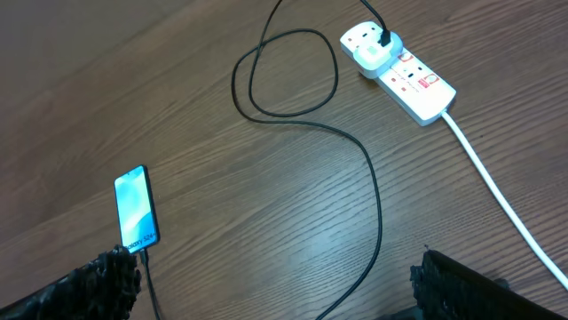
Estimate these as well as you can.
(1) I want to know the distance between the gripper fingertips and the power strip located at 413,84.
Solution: Roughly 40.8cm
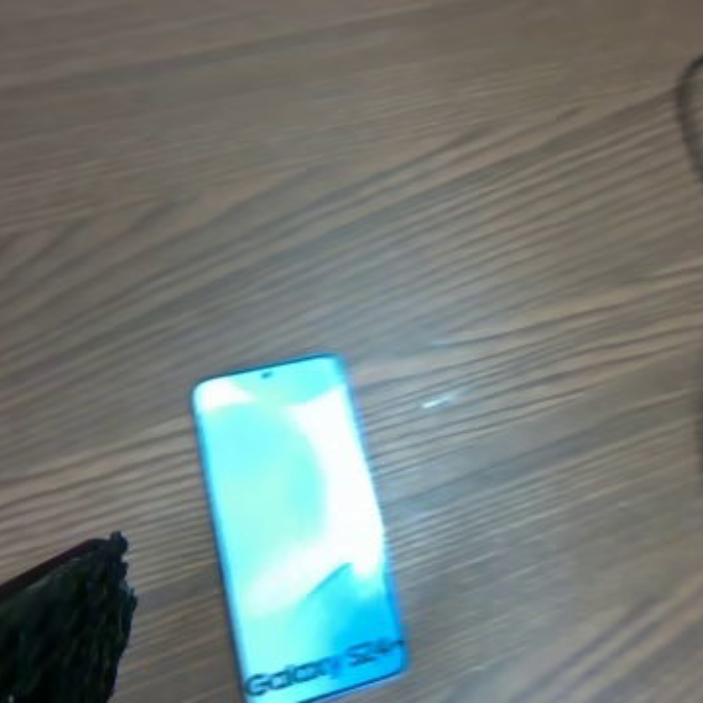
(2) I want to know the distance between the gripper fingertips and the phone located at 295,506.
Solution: Roughly 22.4cm
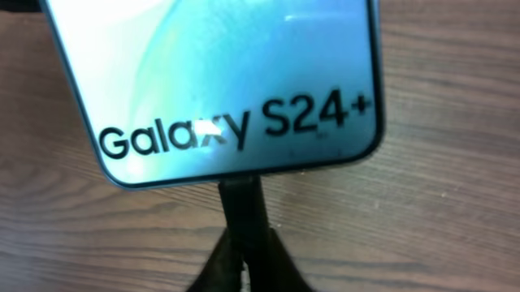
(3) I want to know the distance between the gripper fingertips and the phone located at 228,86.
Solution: Roughly 6.0cm
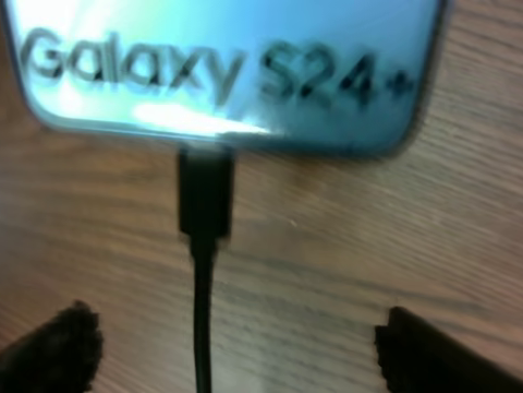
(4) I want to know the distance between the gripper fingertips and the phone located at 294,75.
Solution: Roughly 6.7cm
